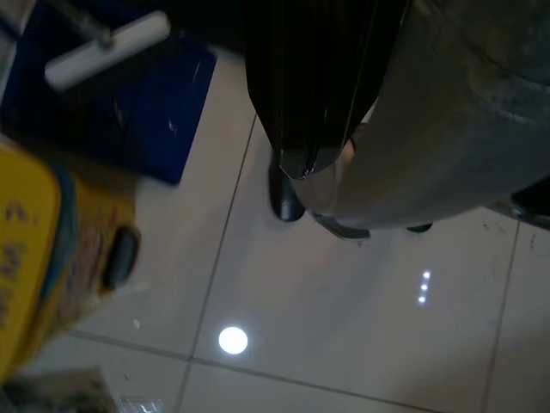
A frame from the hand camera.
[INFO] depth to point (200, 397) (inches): 23
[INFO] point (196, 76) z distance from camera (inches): 23
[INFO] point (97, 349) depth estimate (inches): 22
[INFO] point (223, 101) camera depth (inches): 23
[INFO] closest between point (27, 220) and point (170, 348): point (27, 220)
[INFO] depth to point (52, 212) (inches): 11
